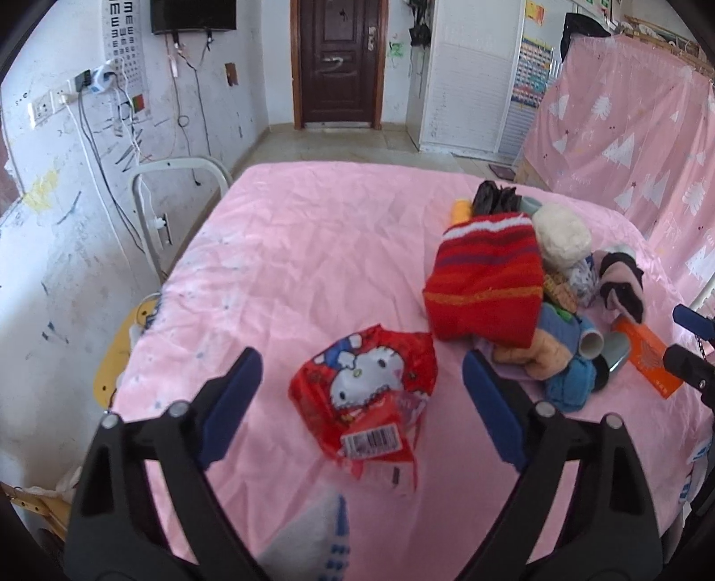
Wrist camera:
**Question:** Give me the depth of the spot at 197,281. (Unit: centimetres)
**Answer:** It's about 16.8cm away.

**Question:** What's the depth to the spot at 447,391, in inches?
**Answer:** The camera is 5.0in from the spot at 447,391.

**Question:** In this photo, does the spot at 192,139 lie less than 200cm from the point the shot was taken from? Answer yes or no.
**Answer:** yes

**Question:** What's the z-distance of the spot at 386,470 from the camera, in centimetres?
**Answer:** Around 8.7cm.

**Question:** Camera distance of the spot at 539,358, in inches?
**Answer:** Around 4.4in.

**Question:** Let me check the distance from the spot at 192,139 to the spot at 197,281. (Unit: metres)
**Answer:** I'd say 1.486m.

